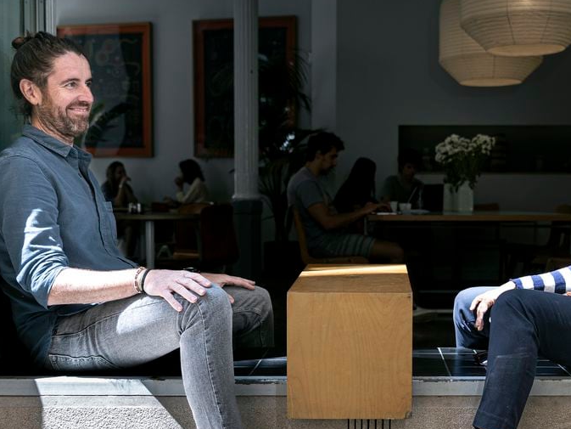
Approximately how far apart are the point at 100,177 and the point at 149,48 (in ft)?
5.97

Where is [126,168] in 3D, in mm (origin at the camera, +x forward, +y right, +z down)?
(11816, -2089, -604)

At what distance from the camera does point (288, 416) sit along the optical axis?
2.45m

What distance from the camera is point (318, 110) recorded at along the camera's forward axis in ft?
35.3

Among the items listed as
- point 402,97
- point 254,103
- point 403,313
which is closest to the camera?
point 403,313

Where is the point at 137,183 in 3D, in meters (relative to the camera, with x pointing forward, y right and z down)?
(11.78, -1.95, -0.40)

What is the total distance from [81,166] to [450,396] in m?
1.35

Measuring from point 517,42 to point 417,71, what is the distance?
4603 millimetres

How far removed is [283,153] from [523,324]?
27.3 ft

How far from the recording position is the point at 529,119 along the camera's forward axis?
10142 mm

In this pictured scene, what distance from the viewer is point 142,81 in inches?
457

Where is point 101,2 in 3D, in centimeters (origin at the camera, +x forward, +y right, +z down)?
(1182, -240, -279)

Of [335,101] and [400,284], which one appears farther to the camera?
[335,101]

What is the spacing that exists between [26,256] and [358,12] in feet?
28.4

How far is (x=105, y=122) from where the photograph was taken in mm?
11730

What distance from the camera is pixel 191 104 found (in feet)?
37.7

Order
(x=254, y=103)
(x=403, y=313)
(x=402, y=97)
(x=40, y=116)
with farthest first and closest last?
(x=402, y=97) → (x=254, y=103) → (x=40, y=116) → (x=403, y=313)

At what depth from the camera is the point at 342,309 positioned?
2323 mm

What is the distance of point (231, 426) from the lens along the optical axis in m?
2.31

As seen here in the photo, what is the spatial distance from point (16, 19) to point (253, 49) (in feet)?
18.9

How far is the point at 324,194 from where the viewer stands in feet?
17.9

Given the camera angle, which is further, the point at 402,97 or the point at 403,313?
the point at 402,97

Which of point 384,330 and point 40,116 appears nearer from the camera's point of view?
point 384,330
